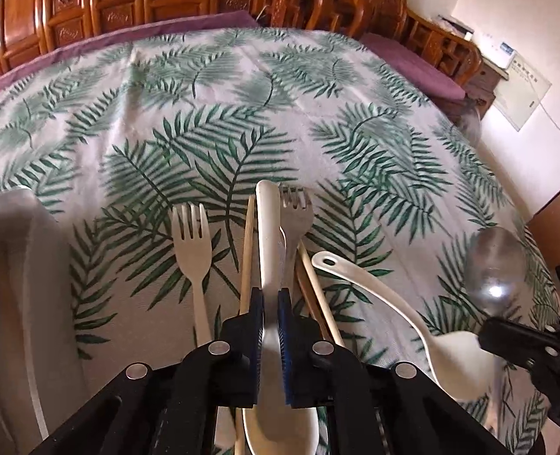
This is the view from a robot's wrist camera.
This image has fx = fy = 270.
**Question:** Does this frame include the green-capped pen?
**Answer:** No

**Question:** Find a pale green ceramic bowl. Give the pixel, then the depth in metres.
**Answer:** I don't see any pale green ceramic bowl in this image.

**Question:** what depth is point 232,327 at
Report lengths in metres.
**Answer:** 0.093 meters or so.

